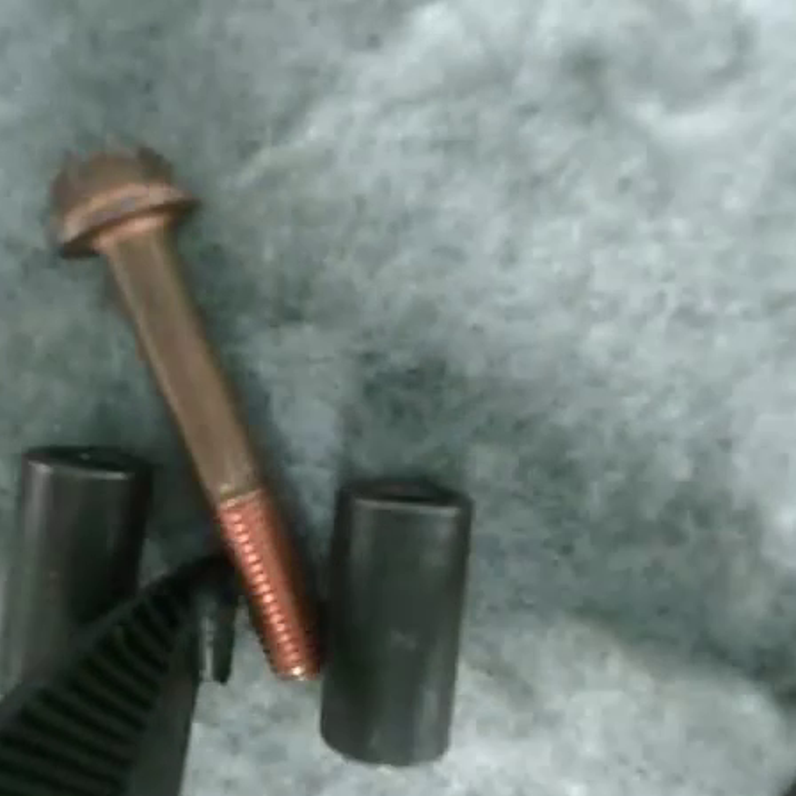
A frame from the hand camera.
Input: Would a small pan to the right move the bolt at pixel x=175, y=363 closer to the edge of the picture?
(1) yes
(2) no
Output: (1)
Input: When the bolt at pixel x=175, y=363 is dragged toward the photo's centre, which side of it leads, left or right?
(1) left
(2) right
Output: (2)
